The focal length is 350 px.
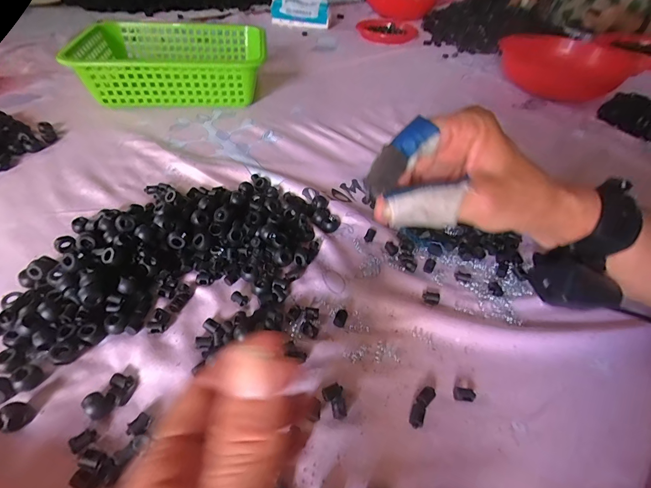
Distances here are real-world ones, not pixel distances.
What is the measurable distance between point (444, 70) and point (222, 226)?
2.267ft

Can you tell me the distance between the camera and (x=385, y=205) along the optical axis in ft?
0.740

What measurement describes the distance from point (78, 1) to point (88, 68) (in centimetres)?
61.6

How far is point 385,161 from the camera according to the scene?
0.214 metres

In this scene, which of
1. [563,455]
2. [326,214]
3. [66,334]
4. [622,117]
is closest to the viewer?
[563,455]

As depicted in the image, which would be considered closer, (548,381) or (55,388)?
(55,388)

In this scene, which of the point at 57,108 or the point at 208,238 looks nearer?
the point at 208,238

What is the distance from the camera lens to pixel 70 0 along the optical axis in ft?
2.877

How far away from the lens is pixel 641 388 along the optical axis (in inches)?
10.93

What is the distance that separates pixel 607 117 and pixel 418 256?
0.505 meters

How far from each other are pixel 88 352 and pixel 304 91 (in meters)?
0.528

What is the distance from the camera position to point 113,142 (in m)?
0.476

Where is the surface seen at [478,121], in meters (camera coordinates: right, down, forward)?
(0.095, -0.076, 0.217)

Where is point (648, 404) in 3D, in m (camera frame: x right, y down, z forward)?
(0.246, 0.123, 0.269)

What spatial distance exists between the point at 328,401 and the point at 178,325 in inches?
5.34

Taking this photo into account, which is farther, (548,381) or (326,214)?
(326,214)

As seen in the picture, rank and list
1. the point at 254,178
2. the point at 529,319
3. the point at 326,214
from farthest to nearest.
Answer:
the point at 254,178
the point at 326,214
the point at 529,319

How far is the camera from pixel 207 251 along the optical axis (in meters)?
0.335

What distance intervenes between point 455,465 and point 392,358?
0.081m

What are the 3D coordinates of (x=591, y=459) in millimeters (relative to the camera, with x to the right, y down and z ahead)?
(178, 145, 235)

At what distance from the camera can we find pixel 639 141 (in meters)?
0.556

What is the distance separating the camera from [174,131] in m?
0.506

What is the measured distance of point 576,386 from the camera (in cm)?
27.4
